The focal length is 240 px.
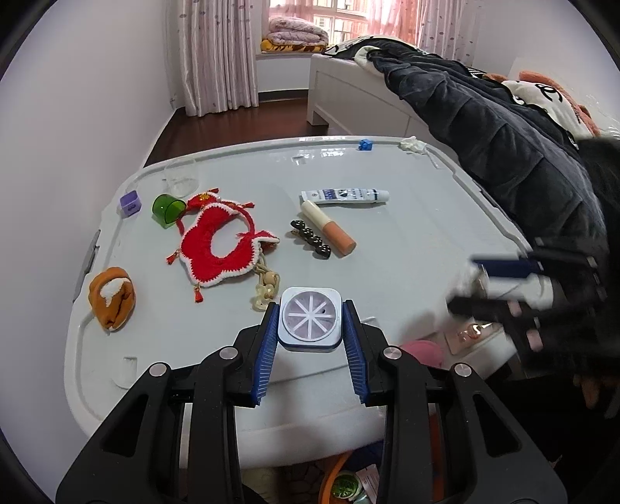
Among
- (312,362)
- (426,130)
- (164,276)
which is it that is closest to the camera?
(312,362)

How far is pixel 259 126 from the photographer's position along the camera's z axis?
1.374 m

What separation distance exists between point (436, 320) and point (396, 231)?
120mm

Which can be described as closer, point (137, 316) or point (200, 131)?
point (137, 316)

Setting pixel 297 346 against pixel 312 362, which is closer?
pixel 297 346

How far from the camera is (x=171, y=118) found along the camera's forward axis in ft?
4.309

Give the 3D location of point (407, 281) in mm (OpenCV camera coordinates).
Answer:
(99, 30, 235)

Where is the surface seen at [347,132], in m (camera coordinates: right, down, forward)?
(0.157, -0.535, 0.967)

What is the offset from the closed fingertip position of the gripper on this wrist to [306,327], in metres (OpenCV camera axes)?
(-0.003, 0.000, -0.022)

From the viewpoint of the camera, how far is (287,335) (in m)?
0.106

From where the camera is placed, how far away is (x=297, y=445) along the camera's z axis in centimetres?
13.2

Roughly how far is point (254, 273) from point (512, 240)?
0.391m

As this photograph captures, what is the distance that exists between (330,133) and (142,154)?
1.034 metres

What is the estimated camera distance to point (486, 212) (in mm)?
324

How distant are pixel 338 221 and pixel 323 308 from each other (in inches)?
7.32

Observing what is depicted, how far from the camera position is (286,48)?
1.356m

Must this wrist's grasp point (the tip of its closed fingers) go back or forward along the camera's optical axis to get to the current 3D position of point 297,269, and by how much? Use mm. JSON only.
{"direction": "forward", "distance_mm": 108}

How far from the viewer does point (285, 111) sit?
157.1 cm

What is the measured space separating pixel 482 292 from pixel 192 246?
0.875 ft

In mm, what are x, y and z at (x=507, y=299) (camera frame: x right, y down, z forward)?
(108, 26, 97)

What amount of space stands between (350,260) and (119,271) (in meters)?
0.245

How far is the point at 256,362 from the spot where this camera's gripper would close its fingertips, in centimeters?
6.0

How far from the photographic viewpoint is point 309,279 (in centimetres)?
23.2

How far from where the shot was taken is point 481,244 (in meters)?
0.277

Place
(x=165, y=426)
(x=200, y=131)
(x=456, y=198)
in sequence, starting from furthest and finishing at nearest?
(x=200, y=131) → (x=456, y=198) → (x=165, y=426)

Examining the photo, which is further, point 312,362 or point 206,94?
point 206,94

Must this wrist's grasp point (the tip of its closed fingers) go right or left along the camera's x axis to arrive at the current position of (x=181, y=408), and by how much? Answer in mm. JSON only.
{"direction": "left", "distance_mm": 45}
